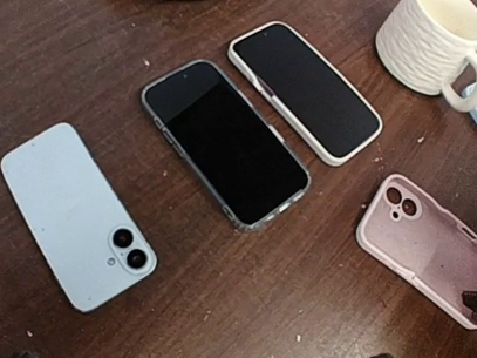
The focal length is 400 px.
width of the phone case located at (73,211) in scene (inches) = 3
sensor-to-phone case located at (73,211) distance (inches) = 11
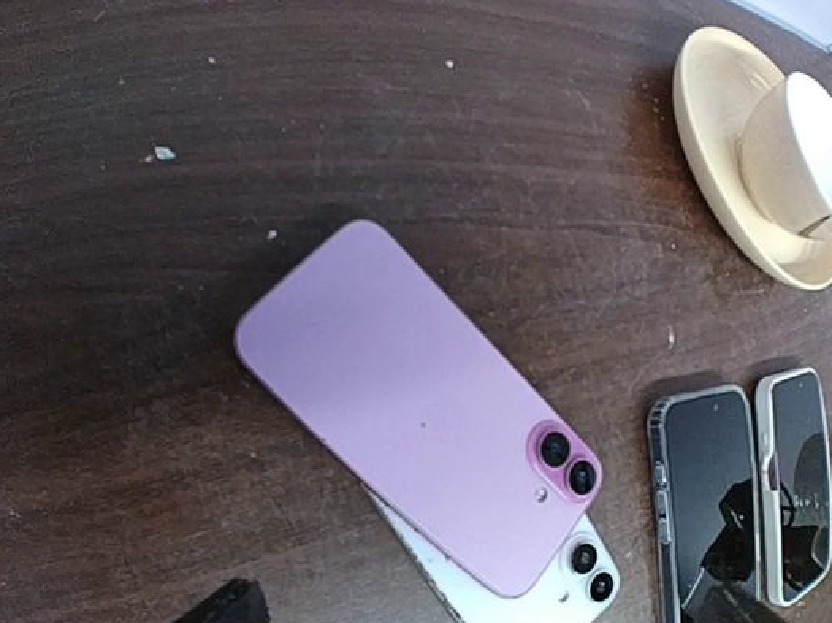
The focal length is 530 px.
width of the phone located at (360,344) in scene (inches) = 3
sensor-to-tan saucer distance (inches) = 13
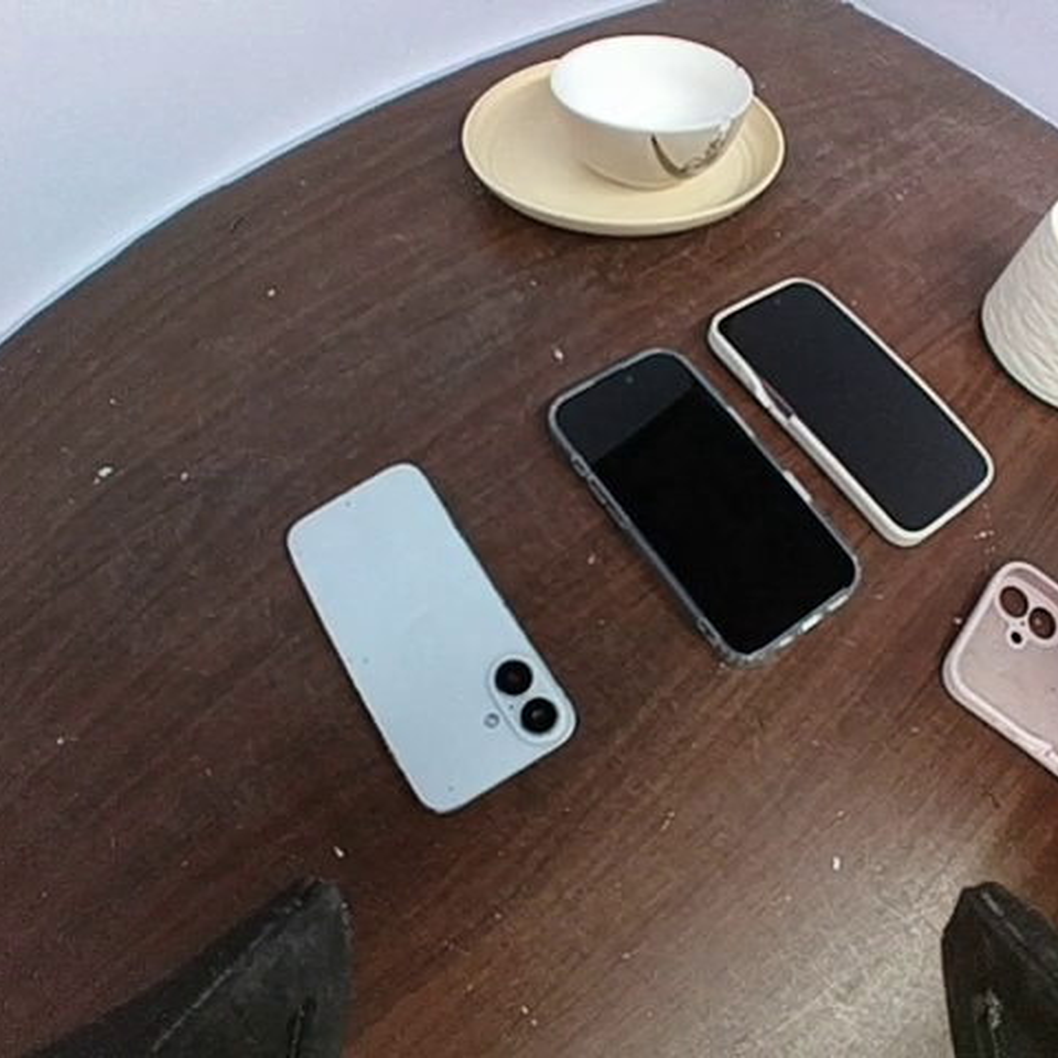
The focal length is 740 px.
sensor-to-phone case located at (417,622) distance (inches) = 12
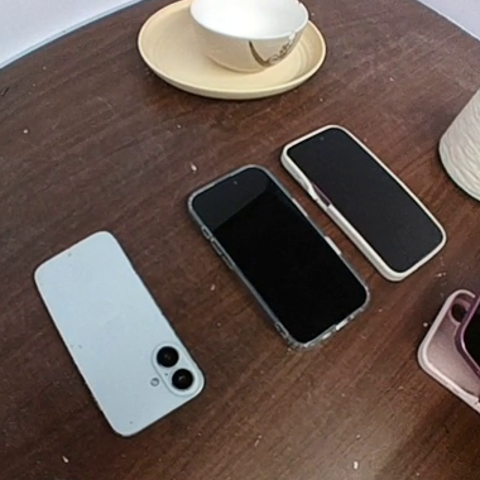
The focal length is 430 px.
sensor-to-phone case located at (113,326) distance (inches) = 11
